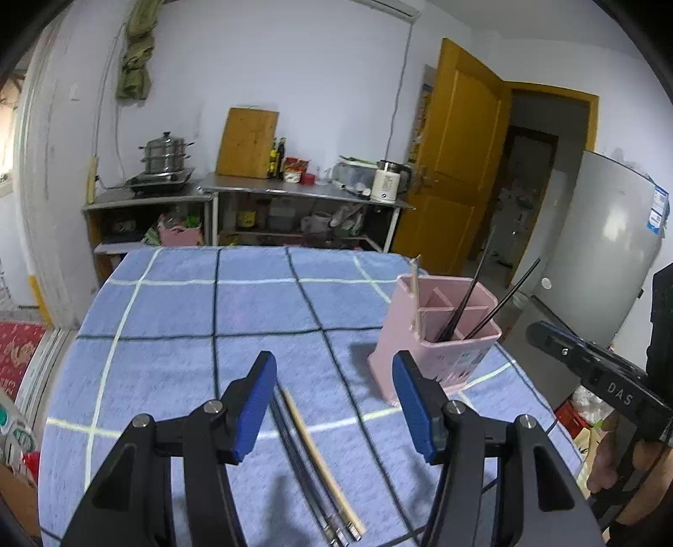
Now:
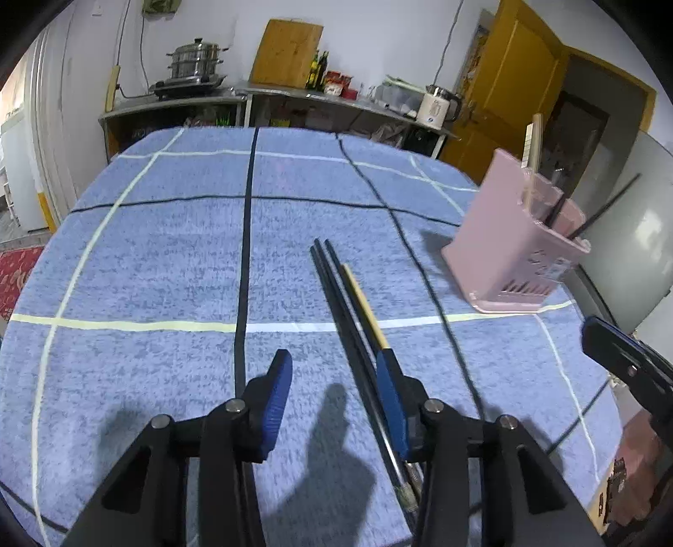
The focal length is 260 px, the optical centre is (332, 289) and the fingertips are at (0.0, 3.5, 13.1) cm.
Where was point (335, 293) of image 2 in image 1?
[279, 410]
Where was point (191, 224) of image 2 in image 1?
[176, 363]
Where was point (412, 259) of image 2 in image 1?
[339, 374]
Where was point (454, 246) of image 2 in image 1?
[375, 356]
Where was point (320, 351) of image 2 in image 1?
[268, 450]
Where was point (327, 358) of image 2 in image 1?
[273, 454]
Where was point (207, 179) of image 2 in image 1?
[182, 316]
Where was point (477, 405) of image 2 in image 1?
[384, 477]
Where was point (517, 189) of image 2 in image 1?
[409, 318]
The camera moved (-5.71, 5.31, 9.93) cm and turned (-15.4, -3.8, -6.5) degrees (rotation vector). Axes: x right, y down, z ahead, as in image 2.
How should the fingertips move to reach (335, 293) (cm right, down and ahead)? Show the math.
Match in image 1: (279, 410)
Lens distortion: too large to triangulate
Estimated depth ≈ 20.1 cm
Right of the camera = (x - centre x) * depth / focal length = (335 - 332) * 20.1 / 260 = 0.2 cm
Down from the camera = (y - centre y) * depth / focal length = (293 - 289) * 20.1 / 260 = 0.3 cm
From the fingertips = (right, down, depth) - fingertips = (0.2, 0.3, 20.1) - (0.0, 3.5, 13.1) = (0.2, -3.2, 7.0) cm
Between the fingers? no
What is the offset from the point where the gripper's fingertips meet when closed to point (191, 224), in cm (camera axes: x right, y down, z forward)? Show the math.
Match in image 1: (176, 363)
Lens distortion: too large to triangulate
Estimated depth ≈ 21.2 cm
Right of the camera ≈ -13.2 cm
Down from the camera ≈ -6.0 cm
From the fingertips = (right, down, depth) - fingertips = (-13.2, -6.0, 21.2) - (0.0, 3.5, 13.1) = (-13.2, -9.5, 8.1) cm
Between the fingers? no
